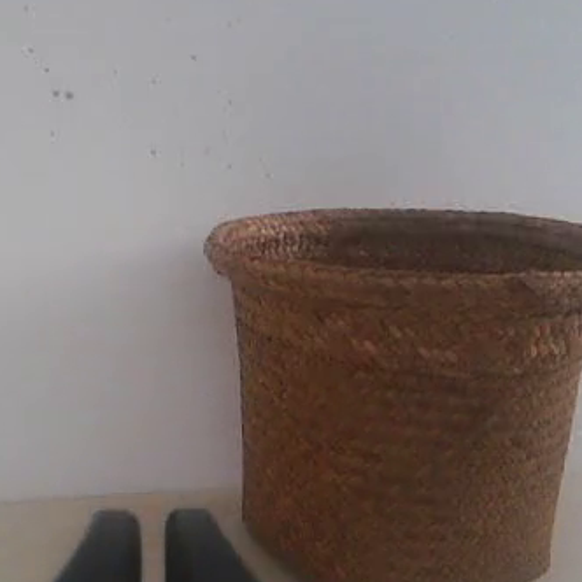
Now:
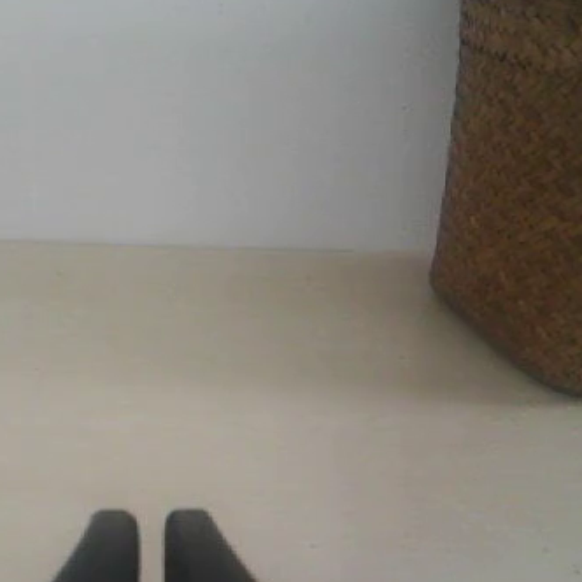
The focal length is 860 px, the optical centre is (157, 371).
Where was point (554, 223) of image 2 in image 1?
[334, 475]
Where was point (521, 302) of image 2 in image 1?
[319, 544]
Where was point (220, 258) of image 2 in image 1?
[45, 513]
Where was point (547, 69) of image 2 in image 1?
[305, 350]
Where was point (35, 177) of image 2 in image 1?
out of view
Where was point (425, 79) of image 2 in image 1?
[215, 341]
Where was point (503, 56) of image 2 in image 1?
[270, 337]
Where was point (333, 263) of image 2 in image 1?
[154, 509]
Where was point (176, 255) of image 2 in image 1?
[1, 513]
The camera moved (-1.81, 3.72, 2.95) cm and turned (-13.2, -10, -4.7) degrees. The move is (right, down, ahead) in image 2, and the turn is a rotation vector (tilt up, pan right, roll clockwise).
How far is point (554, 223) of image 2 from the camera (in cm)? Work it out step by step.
Same point in image 1: (334, 475)
Lens distortion: small
With the camera's turn undone = (334, 475) rotated by (13.2, 10, 4.7) degrees = (496, 297)
Disparity in y = 297 − 223 = 74 px
Pixels from centre = 297 − 371 = -74 px
Depth = (focal length × move down − pixels from centre × move ahead) / disparity = (860 × 3.72 − (-74) × 2.95) / 74 = (3199.2 − (-218.3)) / 74 = 3417.5 / 74 = 46.2 cm
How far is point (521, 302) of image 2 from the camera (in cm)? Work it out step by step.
Same point in image 1: (319, 544)
Lens distortion: small
With the camera's turn undone = (319, 544) rotated by (13.2, 10, 4.7) degrees = (469, 366)
Disparity in y = 366 − 302 = 64 px
Pixels from centre = 366 − 371 = -5 px
Depth = (focal length × move down − pixels from centre × move ahead) / disparity = (860 × 3.72 − (-5) × 2.95) / 64 = (3199.2 − (-14.75)) / 64 = 3213.95 / 64 = 50.2 cm
